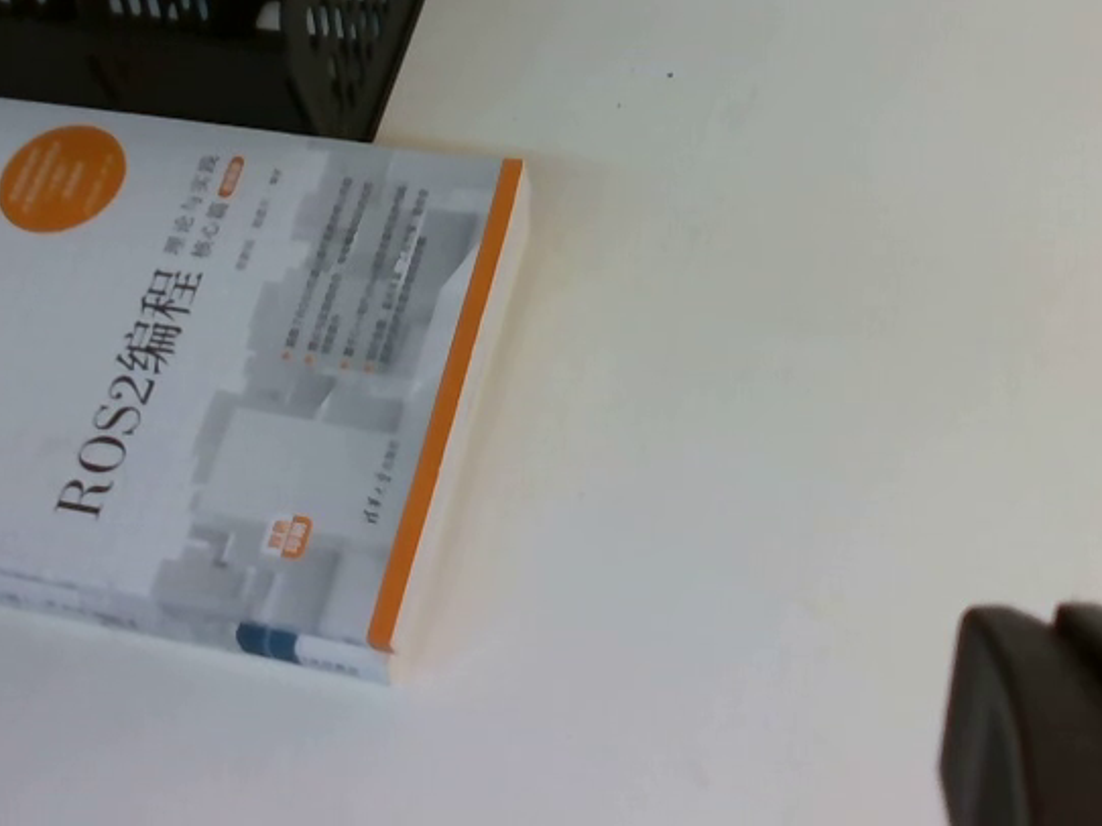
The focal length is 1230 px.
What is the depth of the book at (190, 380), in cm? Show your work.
Physical size ≈ 19.7 cm
Edges: (159, 635), (221, 126)
Apparent size = sqrt((221 - 159)^2 + (635 - 126)^2) = 513 px
Distance = focal length * physical size / apparent size = 1230 * 19.7 / 513 = 47.2 cm
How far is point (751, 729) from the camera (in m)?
0.404
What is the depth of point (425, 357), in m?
0.429
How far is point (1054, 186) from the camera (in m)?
0.499
